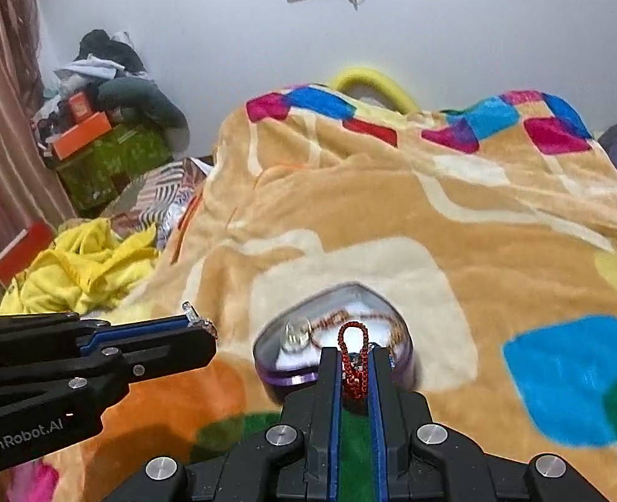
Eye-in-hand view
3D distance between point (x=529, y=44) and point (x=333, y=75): 77.3 cm.
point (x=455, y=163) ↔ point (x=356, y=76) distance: 91.8 cm.
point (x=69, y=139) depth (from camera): 137.3 cm.
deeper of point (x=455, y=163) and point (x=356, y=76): Point (x=356, y=76).
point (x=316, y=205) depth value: 39.6 cm.
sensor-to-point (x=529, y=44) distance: 107.1 cm.
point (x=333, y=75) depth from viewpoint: 142.0 cm.
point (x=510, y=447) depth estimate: 16.1 cm.
